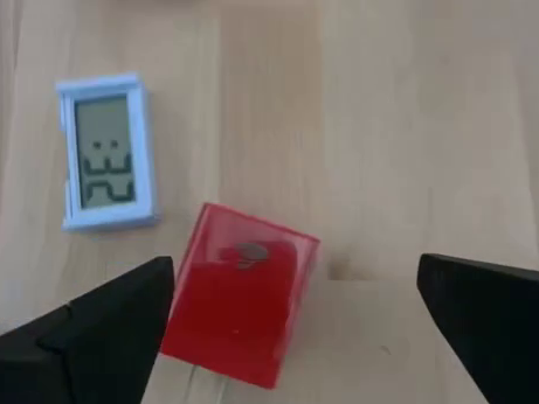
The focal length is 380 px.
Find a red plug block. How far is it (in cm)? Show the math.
Position in the image: (241, 291)
Endpoints: (214, 371), (261, 218)
Apparent span = √((261 − 214)² + (371 − 218)²) = 160 px
Physical span ≈ 5.5 cm
Distance = focal length × physical span / apparent span = 380 × 5.5 / 160 = 13.1 cm
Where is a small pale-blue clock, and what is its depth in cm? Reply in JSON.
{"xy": [105, 152], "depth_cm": 15.6}
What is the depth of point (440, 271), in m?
0.099
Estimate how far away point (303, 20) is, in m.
0.182
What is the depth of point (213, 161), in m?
0.169
